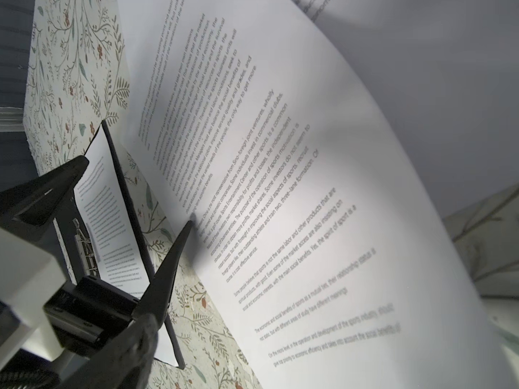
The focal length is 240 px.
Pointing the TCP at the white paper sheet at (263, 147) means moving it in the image up.
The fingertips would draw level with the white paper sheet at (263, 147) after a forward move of 9 cm.
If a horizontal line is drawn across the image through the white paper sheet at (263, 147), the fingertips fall below it.
